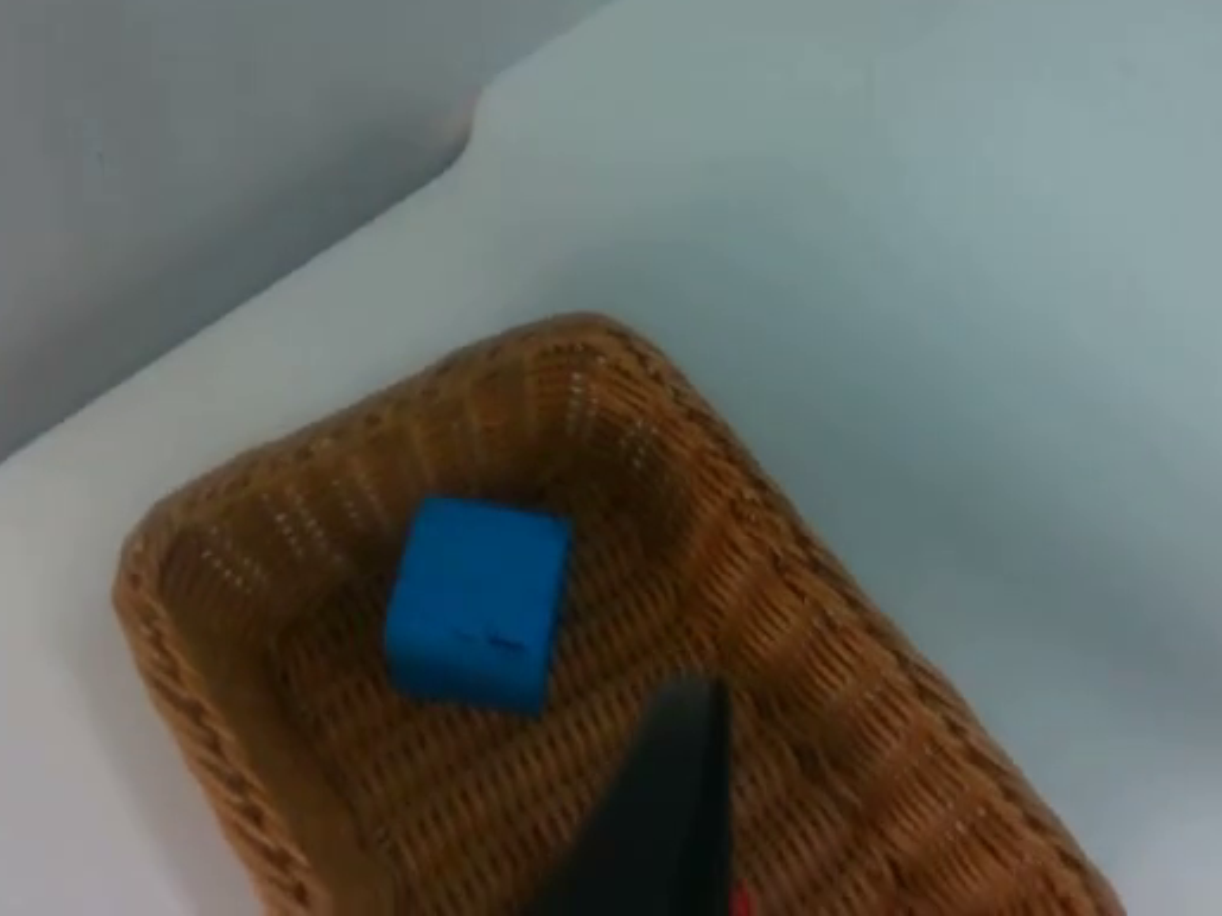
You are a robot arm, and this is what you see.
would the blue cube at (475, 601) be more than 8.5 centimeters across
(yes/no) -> no
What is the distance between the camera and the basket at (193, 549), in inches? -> 18.3 inches
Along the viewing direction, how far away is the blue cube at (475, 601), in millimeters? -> 452 millimeters
